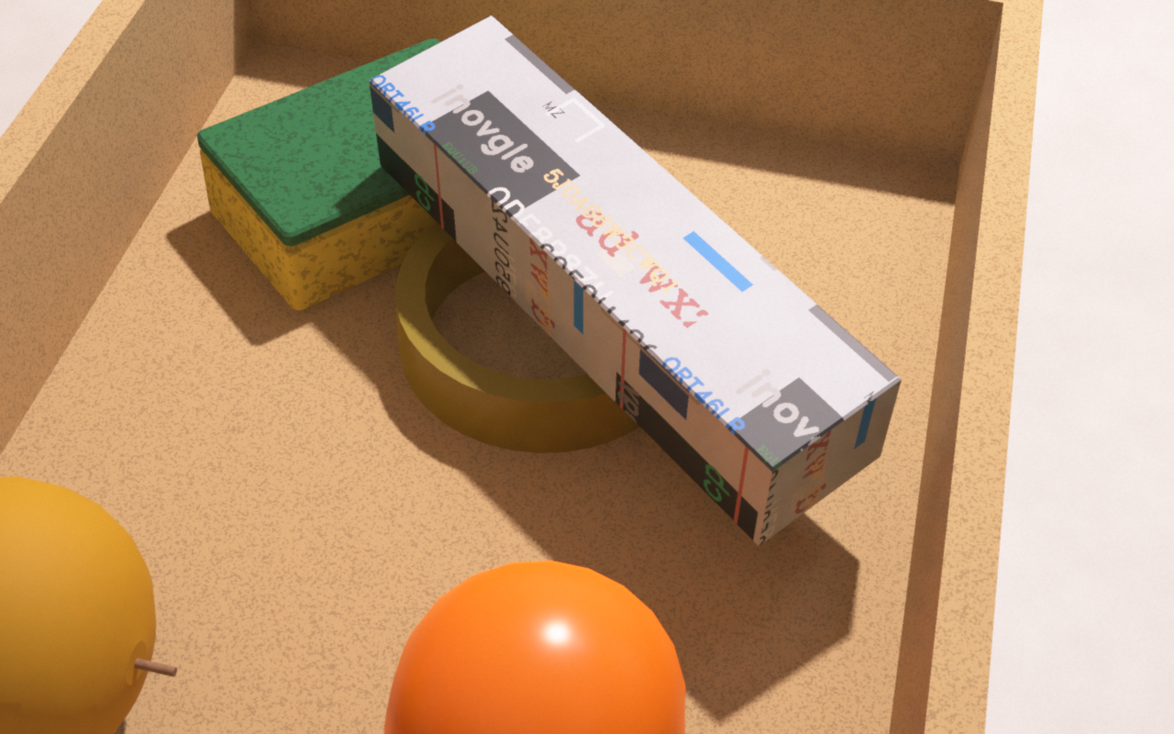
### I want to know how far the point at (143, 164) is from the camera. Measure in inches.
22.2 in.

### what's the real distance the point at (144, 637) to the box at (635, 278)
Measure in inches.
6.4 in.

### How far does the camera sit from the point at (144, 637)? Measure in inches.
16.3 in.

### Depth reading at the box at (635, 278)? Measure in inches.
18.3 in.

### Verify: the point at (172, 608) has smaller depth from the camera than the point at (26, 706). Answer yes or no.
No.

### State how much farther from the camera the point at (899, 411) is than the point at (462, 676). Measure in inches.
6.1 in.

### Please tell me the depth of the point at (775, 567) as seen from the camera. Measure in inches.
19.1 in.

